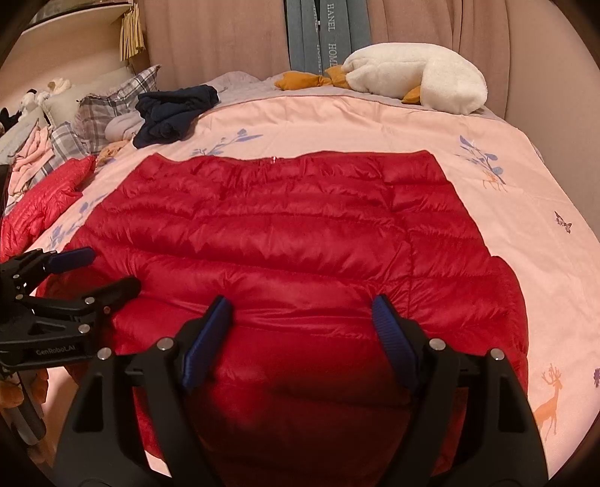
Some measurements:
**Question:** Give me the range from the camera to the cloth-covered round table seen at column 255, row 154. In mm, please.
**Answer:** There isn't a cloth-covered round table in this view.

**Question:** Tell me how far into the scene the spot at column 465, row 336 sits, measured from the camera. In mm, please.
**Answer:** Roughly 88 mm from the viewpoint.

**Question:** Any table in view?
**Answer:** no

**Question:** Point to a white plush toy, then give the depth in mm.
**Answer:** column 417, row 79, 485 mm

